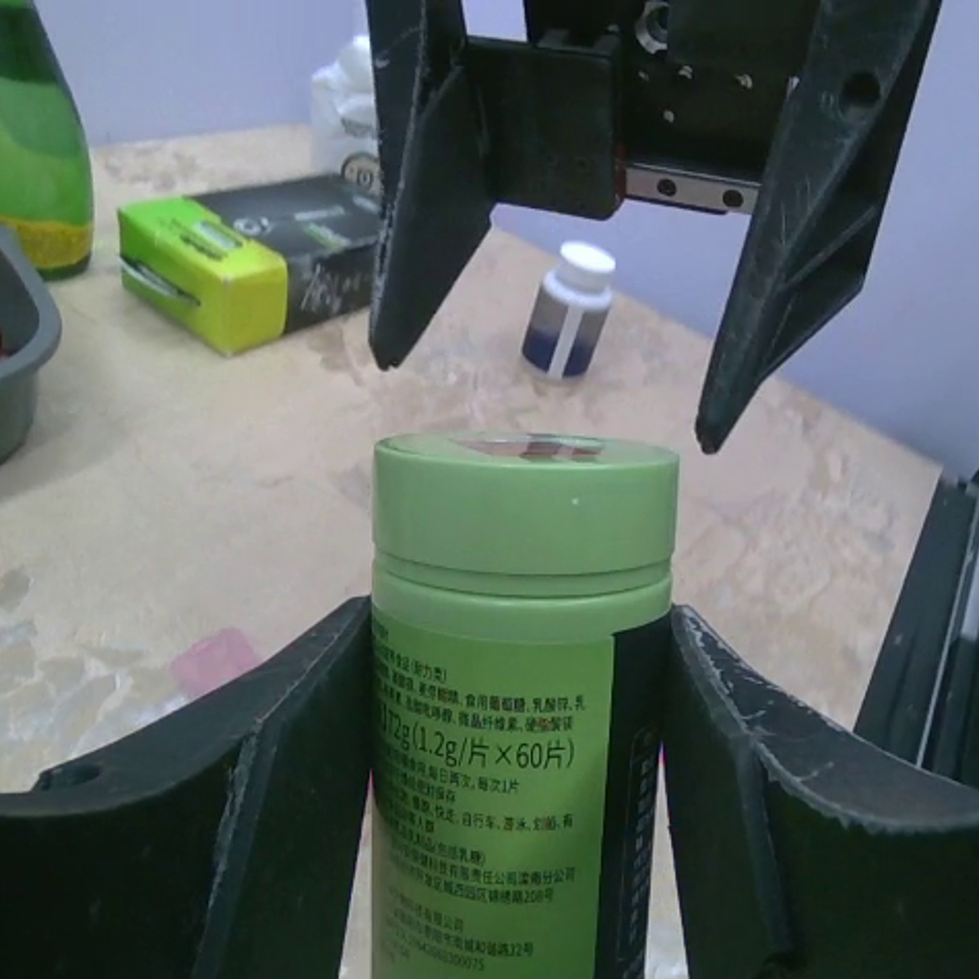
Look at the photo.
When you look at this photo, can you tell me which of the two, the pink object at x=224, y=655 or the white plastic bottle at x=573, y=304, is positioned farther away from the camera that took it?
white plastic bottle
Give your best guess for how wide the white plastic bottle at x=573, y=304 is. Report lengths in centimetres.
4.7
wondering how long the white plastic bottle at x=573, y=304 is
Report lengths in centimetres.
9.3
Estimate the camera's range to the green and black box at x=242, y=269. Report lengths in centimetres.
46.7
